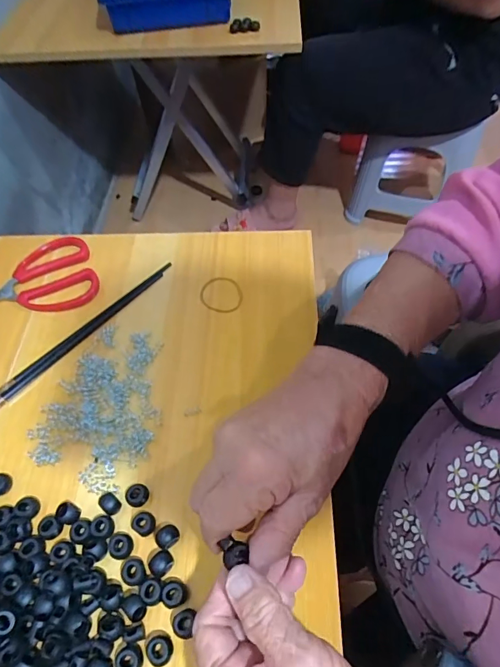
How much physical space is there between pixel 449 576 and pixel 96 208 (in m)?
1.370

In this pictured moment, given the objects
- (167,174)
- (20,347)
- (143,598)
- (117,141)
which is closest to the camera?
(143,598)

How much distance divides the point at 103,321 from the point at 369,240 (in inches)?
40.15

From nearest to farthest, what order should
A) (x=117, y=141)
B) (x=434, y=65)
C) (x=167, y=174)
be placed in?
(x=434, y=65), (x=167, y=174), (x=117, y=141)

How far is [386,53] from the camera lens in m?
0.934

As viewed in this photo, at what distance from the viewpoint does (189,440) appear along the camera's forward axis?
34.9 centimetres

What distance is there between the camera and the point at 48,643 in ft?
0.820

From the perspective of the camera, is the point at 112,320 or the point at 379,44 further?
the point at 379,44

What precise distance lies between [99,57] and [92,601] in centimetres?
95.7

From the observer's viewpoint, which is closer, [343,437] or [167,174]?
[343,437]

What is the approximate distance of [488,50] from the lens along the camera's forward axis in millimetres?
862

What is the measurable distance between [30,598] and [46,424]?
0.460 ft

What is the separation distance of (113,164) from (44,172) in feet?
2.452

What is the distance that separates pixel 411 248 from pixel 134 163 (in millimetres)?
1728

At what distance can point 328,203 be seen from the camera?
53.17 inches

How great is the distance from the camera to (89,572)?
0.274 meters

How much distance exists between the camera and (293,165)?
56.72 inches

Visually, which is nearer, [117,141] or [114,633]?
[114,633]

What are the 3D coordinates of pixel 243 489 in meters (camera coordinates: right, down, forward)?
(-0.004, 0.085, 0.214)

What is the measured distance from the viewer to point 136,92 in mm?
1557

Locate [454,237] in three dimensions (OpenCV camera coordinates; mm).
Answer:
(140, -64, 290)

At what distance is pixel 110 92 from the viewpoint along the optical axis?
1535 mm

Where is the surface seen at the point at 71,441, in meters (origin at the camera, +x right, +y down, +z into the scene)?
(-0.154, 0.095, 0.351)
